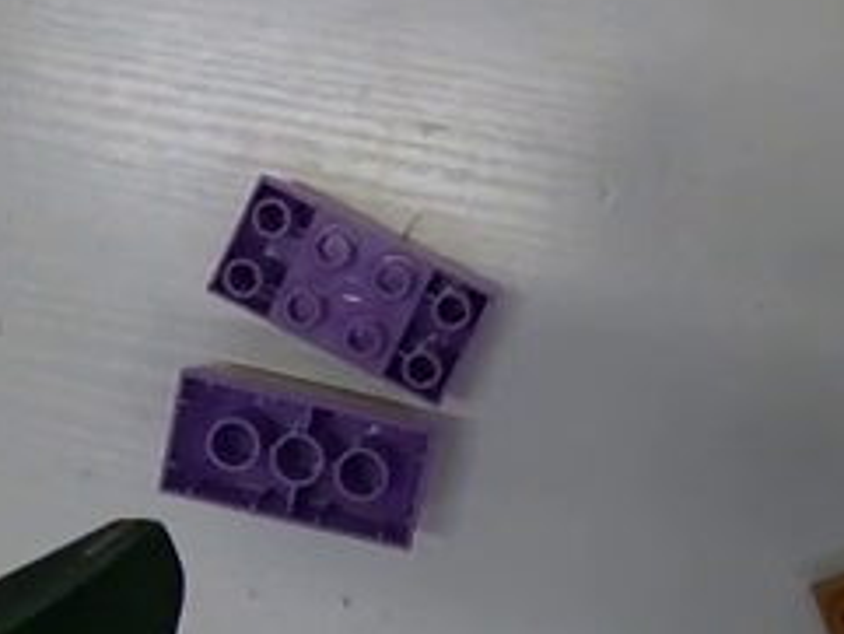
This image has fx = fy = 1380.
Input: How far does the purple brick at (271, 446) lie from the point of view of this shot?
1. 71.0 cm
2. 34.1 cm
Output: 2.
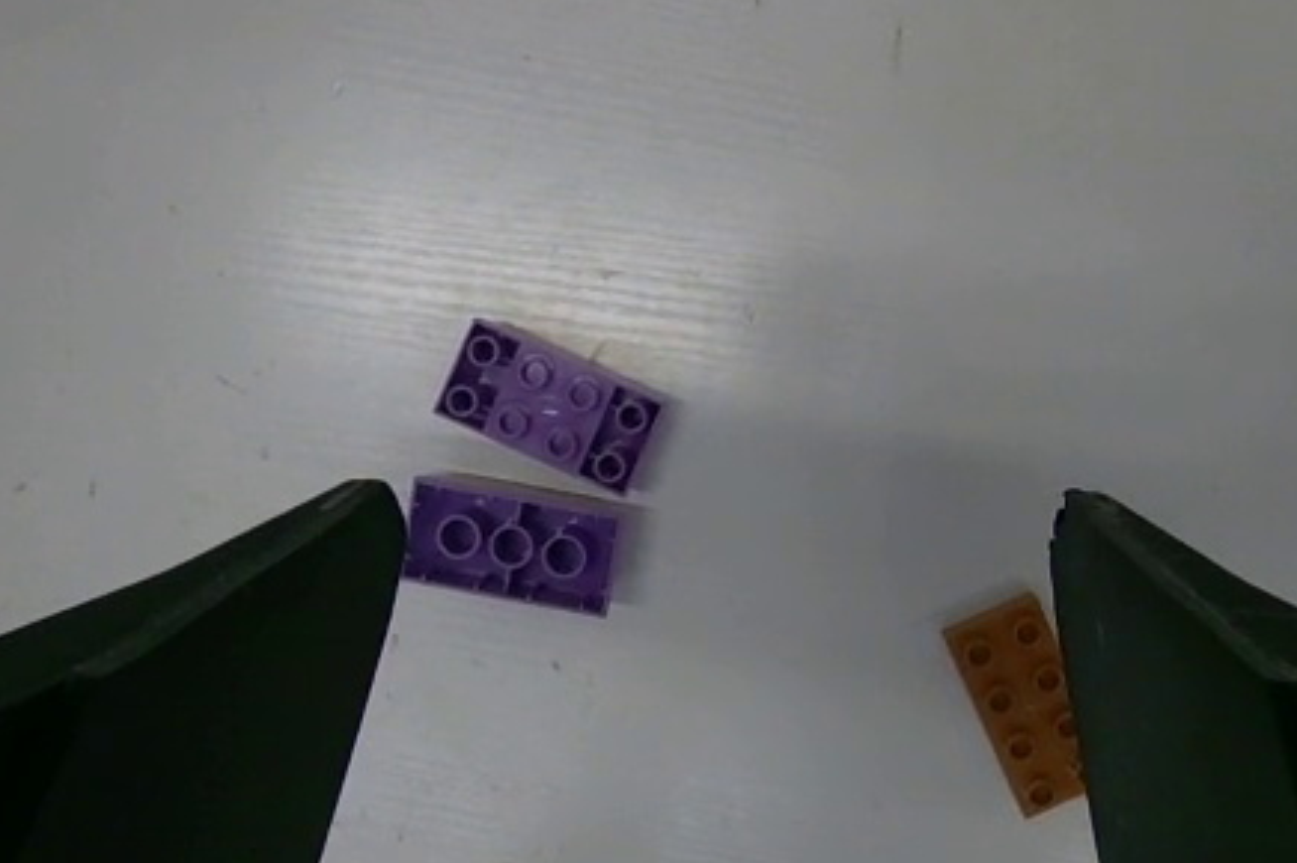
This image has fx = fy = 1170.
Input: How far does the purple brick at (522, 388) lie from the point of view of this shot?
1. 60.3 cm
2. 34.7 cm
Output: 2.
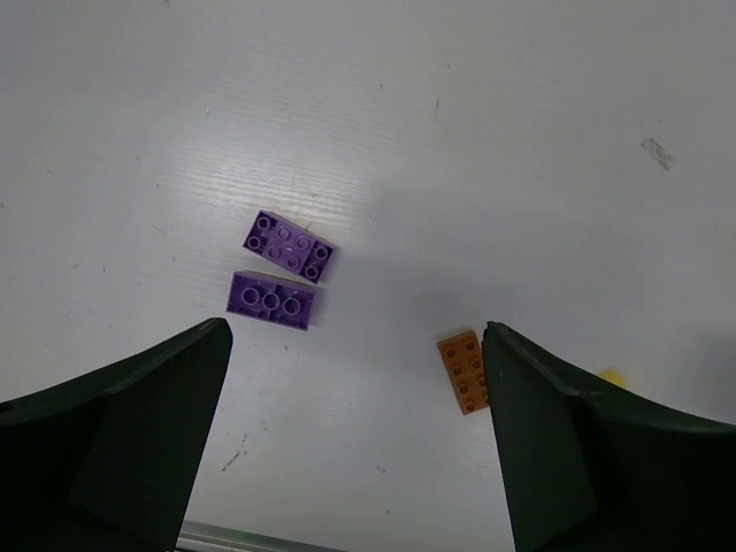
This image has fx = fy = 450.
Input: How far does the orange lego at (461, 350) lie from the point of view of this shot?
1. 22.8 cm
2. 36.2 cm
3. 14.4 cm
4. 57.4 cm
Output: 2.
